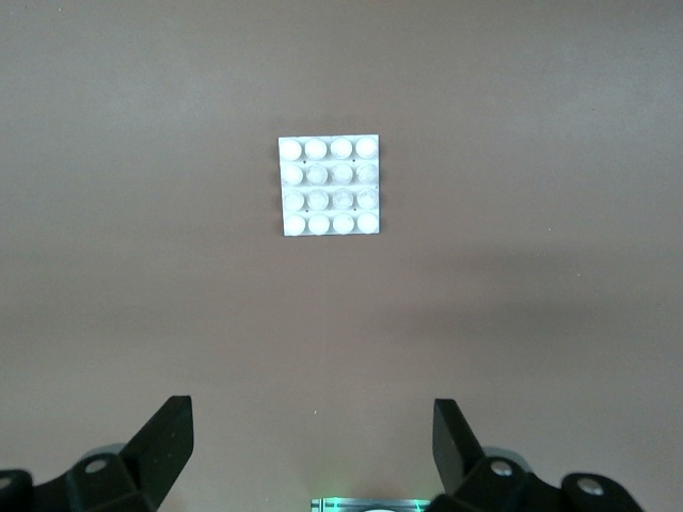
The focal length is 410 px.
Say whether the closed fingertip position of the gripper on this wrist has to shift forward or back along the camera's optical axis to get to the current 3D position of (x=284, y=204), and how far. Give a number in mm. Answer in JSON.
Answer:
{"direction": "forward", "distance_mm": 379}

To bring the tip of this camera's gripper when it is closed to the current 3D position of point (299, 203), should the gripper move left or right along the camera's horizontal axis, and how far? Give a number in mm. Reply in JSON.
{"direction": "left", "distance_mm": 48}

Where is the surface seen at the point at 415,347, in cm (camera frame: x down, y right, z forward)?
(13.0, 10.3, 59.8)

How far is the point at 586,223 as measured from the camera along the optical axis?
555 mm

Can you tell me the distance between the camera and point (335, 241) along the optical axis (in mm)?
563

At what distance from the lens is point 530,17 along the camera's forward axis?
496mm

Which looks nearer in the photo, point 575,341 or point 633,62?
point 633,62

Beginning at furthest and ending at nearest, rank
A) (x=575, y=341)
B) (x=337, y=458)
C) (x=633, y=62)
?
(x=337, y=458), (x=575, y=341), (x=633, y=62)

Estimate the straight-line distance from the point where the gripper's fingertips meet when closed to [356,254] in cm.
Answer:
40.9

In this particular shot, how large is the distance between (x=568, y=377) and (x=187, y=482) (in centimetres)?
61.3

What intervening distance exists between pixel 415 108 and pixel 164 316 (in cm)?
44.6

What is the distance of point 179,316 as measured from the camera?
23.14 inches

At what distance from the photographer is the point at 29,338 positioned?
596mm

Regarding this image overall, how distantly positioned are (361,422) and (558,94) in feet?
1.74

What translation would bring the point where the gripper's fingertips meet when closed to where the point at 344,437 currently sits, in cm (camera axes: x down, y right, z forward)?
(21.8, 1.1, 47.0)

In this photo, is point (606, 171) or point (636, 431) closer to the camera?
point (606, 171)

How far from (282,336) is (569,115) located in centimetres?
48.3

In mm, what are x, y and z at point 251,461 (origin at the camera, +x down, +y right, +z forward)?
(320, -146, 645)

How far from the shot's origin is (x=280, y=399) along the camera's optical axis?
0.62 meters

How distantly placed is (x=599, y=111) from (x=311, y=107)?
1.203 feet

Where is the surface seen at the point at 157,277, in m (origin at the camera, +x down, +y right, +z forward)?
(0.028, -0.261, 0.574)

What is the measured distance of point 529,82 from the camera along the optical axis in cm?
51.3

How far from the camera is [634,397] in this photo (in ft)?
2.02

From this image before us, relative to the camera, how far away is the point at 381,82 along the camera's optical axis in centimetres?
51.5

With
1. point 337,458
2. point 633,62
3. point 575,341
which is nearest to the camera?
point 633,62

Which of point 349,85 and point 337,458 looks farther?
point 337,458

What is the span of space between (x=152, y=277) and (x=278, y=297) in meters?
0.18
